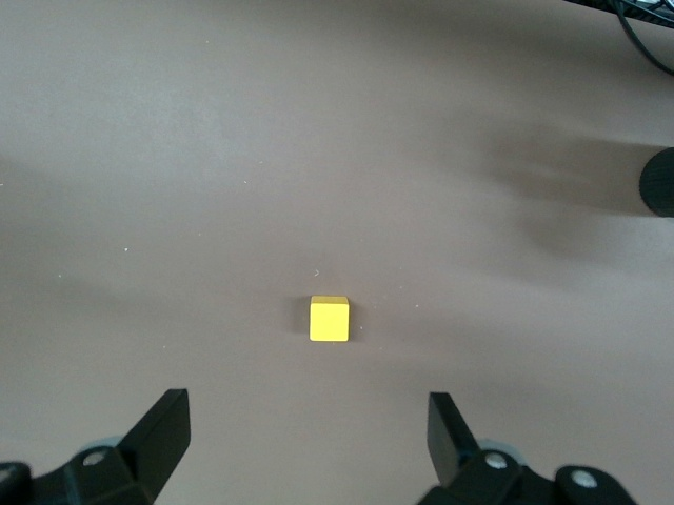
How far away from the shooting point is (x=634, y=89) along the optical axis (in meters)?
0.543

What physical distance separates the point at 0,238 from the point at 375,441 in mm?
607

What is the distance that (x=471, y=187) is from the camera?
1.829 feet

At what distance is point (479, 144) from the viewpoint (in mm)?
551

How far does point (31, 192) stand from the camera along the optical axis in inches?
22.00

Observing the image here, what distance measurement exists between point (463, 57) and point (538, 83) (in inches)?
4.21

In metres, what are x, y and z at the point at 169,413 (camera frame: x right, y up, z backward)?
(-0.056, -0.052, -0.133)

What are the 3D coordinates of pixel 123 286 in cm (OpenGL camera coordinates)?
(-30.5, -4.6, -57.3)

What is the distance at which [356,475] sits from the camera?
0.604m

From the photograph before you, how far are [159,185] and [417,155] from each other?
13.99 inches

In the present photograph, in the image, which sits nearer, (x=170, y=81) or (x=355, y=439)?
(x=170, y=81)

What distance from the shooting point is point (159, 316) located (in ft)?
1.895

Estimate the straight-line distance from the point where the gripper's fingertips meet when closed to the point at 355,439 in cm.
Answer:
48.5

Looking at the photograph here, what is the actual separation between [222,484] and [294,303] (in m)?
0.299

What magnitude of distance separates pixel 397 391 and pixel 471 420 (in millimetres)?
118

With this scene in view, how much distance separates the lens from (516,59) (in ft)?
1.768

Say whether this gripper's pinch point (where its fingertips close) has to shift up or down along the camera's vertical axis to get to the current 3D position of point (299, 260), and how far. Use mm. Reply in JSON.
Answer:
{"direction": "up", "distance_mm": 51}

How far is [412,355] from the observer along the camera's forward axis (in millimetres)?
583

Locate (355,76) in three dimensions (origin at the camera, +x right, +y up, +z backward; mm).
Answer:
(21, 238, -542)

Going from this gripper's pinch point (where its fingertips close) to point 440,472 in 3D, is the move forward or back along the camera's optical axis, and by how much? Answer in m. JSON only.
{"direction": "back", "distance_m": 0.035}

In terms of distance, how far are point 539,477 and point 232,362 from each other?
0.530 m

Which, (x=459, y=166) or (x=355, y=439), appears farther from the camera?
(x=355, y=439)

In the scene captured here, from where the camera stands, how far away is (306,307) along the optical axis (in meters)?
0.576

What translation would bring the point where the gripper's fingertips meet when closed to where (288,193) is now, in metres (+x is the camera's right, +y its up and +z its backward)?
(-0.060, 0.143, -0.395)

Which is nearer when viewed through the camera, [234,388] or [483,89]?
[483,89]
